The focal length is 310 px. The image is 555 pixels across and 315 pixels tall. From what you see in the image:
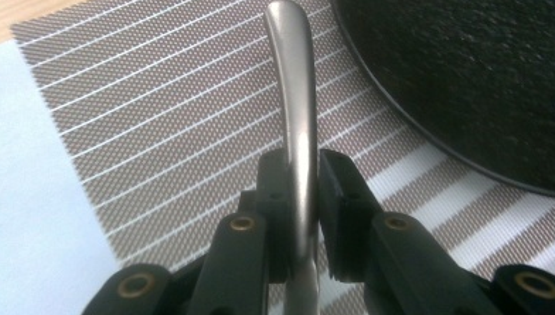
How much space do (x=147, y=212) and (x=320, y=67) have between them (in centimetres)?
10.6

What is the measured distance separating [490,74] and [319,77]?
0.083m

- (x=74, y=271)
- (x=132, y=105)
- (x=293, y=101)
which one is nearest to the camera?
(x=293, y=101)

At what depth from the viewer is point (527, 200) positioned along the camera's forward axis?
0.146 metres

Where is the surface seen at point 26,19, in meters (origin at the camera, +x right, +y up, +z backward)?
(-0.123, 0.068, -0.147)

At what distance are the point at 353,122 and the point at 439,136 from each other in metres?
0.039

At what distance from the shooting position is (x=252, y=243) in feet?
0.208

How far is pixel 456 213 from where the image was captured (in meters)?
0.142

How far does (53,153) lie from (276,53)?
0.107 m

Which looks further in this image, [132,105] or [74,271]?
[132,105]

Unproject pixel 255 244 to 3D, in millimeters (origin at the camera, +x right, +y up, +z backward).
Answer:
(-5, -18, -63)

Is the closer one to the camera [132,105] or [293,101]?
[293,101]

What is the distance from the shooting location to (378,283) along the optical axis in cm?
6.9

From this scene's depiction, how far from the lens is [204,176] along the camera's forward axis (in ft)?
0.445

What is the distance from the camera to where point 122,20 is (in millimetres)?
151

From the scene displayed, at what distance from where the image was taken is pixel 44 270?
0.393ft

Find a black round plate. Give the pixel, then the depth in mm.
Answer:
[469,71], 149 mm

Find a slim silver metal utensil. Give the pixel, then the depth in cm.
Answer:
[293, 85], 10.1 cm

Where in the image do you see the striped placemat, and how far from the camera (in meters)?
(149, 128), 0.139 meters

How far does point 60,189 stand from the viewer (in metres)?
0.128
